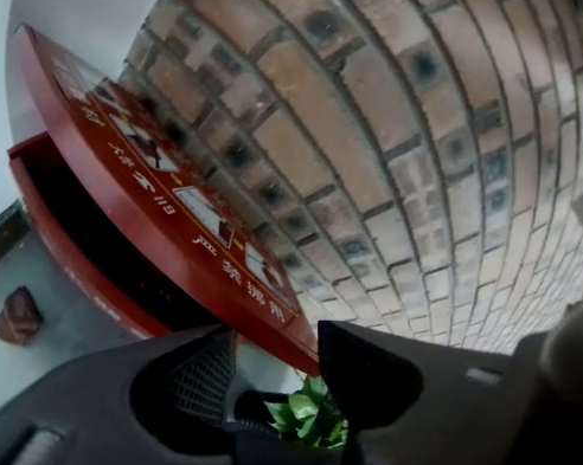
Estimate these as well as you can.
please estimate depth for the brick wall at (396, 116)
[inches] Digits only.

6.4

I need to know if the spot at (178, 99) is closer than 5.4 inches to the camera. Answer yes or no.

no

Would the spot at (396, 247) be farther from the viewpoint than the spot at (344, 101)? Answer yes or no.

yes

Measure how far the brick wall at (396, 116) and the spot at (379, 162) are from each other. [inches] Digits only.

2.2

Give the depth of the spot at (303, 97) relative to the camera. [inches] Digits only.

6.8

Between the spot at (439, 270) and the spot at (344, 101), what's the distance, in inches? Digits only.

13.1

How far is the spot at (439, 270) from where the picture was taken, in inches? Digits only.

11.3

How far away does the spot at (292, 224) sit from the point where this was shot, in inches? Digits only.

11.3

